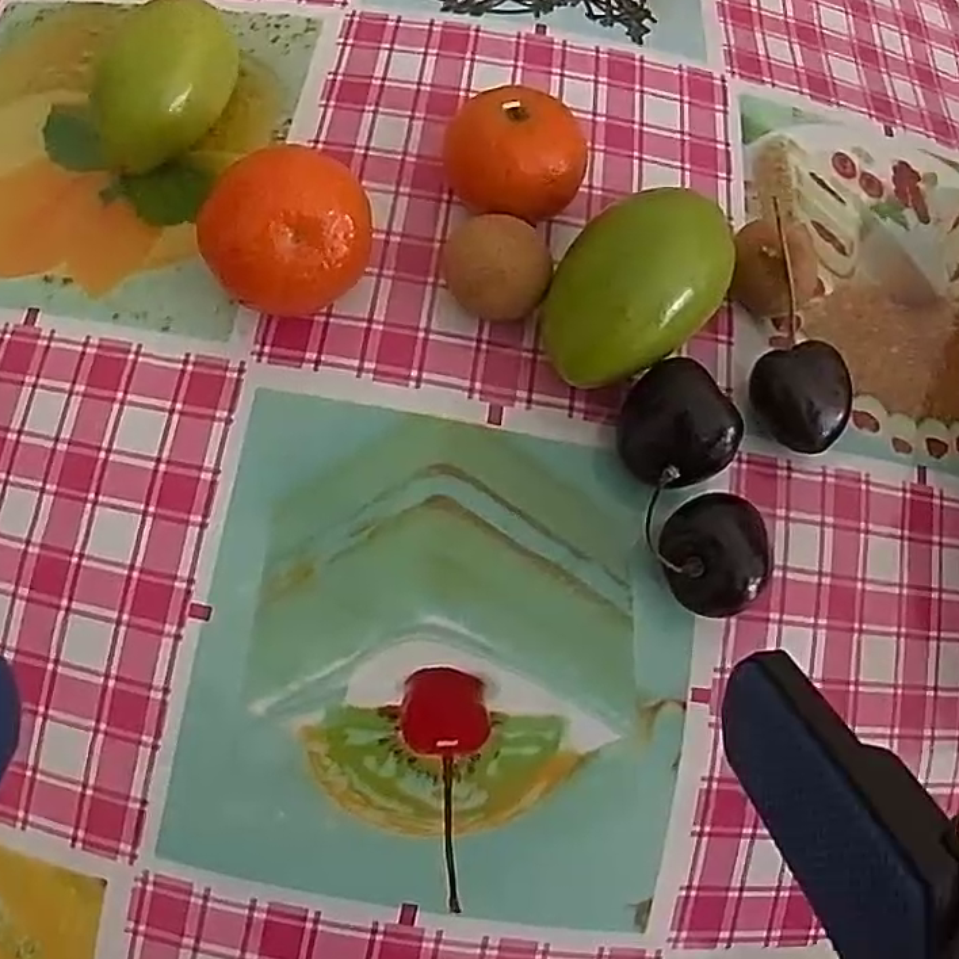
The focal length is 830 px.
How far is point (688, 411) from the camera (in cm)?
17.5
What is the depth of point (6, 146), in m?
0.225
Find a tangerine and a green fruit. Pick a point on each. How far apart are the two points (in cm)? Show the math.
Tangerine: at (283, 224), depth ≈ 17.7 cm
Green fruit: at (644, 274), depth ≈ 17.4 cm
Difference across the image ≈ 8.0 cm
Depth difference = 17.7 − 17.4 = 0.3 cm
Distance = √(difference across the image² + depth difference²) = √(8.0² + 0.3²) = 8.0 cm
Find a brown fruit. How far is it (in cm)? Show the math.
Position in the image: (493, 255)
Edges: (442, 267), (551, 267)
Apparent span = 551 − 442 = 109 px
Real span ≈ 2.6 cm
Distance from the camera = focal length × real span ÷ apparent span = 830 × 2.6 ÷ 109 = 19.8 cm
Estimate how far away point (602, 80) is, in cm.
22.9
